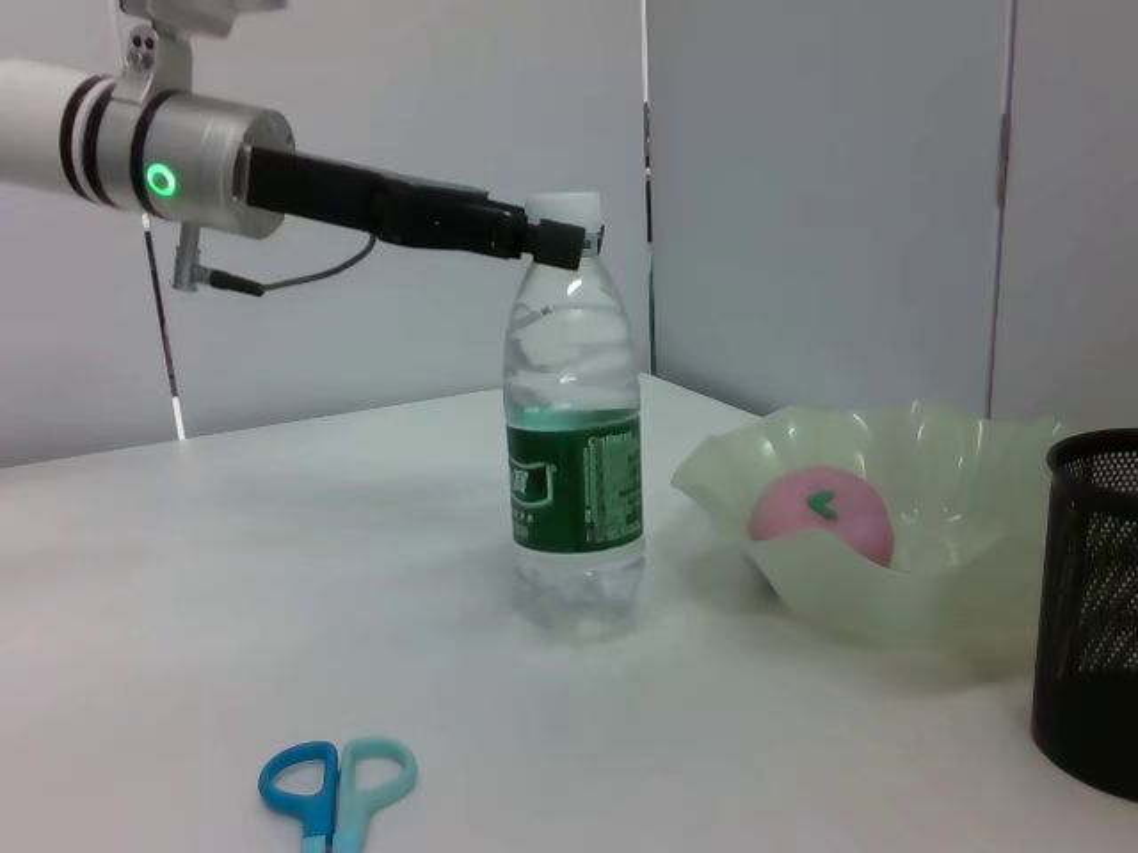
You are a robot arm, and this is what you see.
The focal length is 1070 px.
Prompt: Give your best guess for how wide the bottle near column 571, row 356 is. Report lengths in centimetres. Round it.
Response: 6 centimetres.

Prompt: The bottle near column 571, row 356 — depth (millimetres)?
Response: 446 millimetres.

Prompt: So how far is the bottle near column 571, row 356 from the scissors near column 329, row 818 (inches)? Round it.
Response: 8 inches.

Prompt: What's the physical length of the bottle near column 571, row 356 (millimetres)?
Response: 193 millimetres.

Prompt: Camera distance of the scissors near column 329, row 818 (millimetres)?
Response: 350 millimetres.

